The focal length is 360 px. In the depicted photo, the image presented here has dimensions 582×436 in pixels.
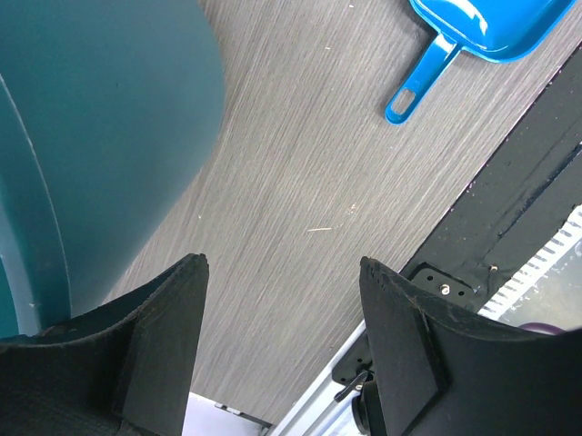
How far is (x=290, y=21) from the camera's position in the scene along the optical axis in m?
0.286

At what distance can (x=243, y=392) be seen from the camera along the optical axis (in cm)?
49.0

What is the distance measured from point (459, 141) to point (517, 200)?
85 millimetres

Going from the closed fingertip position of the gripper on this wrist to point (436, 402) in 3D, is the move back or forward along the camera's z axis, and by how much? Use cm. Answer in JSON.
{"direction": "back", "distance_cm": 7.4}

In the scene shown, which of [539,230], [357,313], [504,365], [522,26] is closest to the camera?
[504,365]

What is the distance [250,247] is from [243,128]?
0.416 feet

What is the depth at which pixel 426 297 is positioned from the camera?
99mm

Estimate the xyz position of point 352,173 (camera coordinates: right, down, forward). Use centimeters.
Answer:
(5.7, -4.4, 33.9)

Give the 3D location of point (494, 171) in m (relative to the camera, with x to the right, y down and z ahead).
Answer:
(0.186, -0.045, 0.326)

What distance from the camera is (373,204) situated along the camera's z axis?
35.1 cm

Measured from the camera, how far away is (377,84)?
0.302 m

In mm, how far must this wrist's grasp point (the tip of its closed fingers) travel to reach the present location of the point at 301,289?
261

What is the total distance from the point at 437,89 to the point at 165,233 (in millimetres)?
301

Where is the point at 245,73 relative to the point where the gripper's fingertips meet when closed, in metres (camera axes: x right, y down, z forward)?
(-0.037, -0.145, 0.157)

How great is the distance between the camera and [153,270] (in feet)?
1.337

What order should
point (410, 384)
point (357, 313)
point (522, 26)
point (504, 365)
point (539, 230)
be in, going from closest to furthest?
point (504, 365)
point (410, 384)
point (522, 26)
point (539, 230)
point (357, 313)

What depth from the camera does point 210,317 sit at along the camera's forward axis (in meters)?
0.432

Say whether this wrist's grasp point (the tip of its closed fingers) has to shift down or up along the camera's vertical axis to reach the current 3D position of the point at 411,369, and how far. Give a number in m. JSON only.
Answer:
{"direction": "down", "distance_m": 0.019}

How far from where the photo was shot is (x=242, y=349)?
45.3cm

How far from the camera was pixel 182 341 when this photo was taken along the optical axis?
11.1cm

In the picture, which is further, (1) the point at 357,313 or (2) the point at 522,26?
(1) the point at 357,313

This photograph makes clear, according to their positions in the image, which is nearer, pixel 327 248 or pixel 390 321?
pixel 390 321

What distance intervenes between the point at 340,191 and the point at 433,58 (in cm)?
13.7

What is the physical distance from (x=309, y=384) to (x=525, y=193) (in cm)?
34.3

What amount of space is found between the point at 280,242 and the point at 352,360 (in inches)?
7.25

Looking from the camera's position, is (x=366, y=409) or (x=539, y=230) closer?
(x=366, y=409)

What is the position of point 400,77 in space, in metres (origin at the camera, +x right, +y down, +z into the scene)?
(0.091, -0.120, 0.298)
